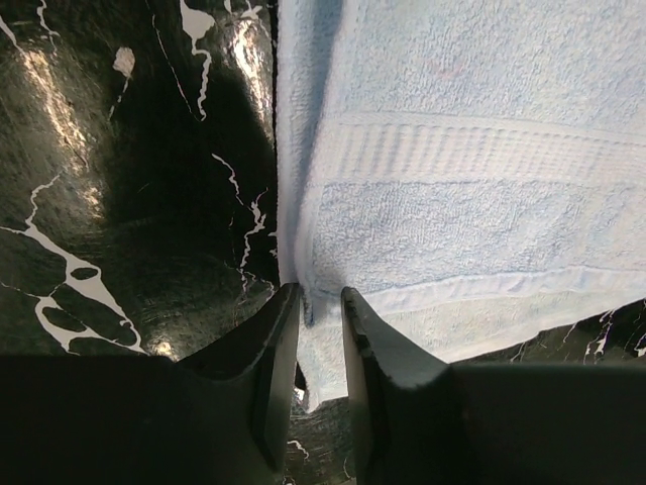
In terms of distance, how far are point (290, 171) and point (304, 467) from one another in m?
0.18

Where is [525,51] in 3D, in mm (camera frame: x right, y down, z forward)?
(68, -66, 133)

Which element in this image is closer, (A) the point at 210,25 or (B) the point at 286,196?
(A) the point at 210,25

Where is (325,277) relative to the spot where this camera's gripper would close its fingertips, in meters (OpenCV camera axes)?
(0.002, -0.007, 0.003)

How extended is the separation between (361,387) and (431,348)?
0.454 feet

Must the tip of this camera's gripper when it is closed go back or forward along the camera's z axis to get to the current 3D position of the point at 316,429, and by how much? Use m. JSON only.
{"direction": "forward", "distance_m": 0.063}

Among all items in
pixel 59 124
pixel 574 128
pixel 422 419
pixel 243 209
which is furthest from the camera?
pixel 574 128

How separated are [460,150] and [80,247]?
0.13 meters

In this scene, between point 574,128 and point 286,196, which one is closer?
point 286,196

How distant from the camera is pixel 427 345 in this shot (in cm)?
20.1

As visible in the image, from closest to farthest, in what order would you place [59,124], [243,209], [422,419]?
[422,419]
[59,124]
[243,209]

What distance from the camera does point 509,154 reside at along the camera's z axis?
0.15 m

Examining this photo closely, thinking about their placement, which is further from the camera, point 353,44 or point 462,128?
point 462,128

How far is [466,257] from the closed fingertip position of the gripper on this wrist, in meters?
0.07

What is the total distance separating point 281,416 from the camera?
0.10m

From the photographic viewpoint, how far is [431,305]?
7.21 inches

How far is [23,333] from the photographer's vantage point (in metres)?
0.13

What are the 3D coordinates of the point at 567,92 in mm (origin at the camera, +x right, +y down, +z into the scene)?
(92, -58, 147)

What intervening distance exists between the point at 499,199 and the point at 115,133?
5.59 inches

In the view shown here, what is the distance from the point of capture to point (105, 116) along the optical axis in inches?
4.12

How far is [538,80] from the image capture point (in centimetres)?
14.0

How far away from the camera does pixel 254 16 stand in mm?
105

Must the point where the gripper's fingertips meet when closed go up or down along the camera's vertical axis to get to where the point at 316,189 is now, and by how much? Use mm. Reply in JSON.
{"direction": "up", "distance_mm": 38}

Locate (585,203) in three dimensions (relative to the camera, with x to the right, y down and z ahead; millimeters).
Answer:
(123, -20, 183)

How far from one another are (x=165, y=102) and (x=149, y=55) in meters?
0.01

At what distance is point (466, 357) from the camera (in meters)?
0.22

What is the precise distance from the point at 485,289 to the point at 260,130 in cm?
13.1
